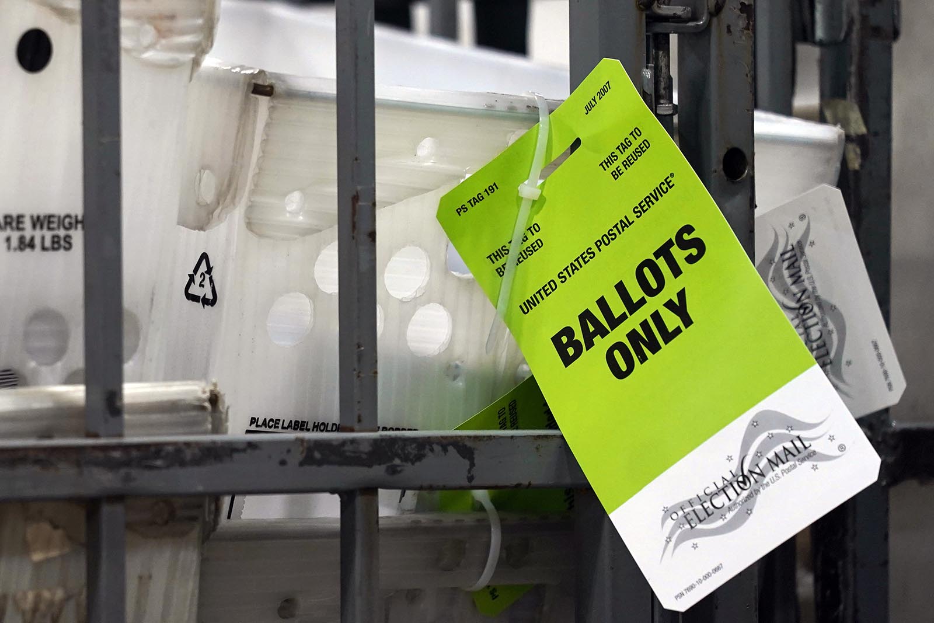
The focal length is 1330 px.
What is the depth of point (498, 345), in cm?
55.1
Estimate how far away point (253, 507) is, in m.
0.547
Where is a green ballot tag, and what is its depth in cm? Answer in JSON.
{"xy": [658, 343], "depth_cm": 50.5}
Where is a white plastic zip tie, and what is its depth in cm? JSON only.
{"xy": [520, 222], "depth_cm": 52.5}
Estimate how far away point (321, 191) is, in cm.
53.5
